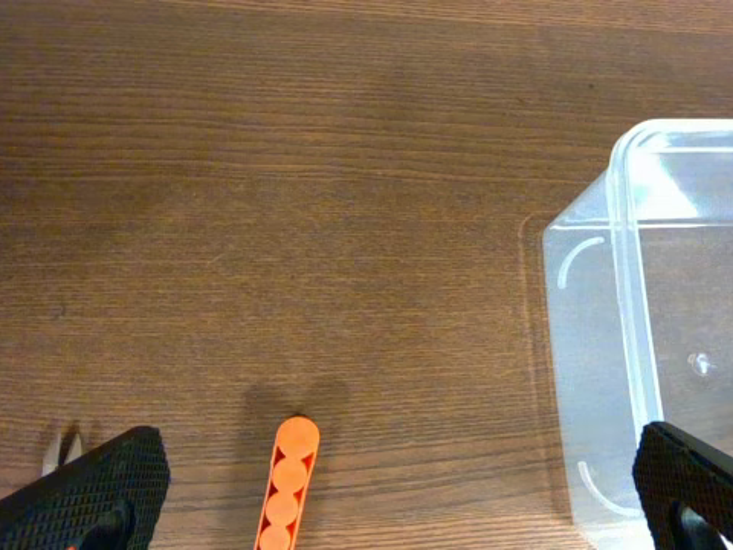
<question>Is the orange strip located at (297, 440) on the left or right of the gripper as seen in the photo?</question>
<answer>left</answer>
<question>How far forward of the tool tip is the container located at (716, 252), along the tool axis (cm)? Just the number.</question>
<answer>19.4</answer>
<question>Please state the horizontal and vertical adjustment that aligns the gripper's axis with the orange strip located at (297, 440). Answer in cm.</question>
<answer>4.7 to the left / 9.0 down</answer>
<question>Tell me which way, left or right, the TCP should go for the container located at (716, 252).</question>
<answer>right</answer>
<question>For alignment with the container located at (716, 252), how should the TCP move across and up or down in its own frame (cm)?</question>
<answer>18.2 to the right / 4.2 down</answer>
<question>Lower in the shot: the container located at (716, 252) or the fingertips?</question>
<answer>the fingertips</answer>
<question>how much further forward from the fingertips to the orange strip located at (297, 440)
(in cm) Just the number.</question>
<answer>9.4</answer>
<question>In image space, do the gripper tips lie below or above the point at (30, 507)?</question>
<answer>above</answer>
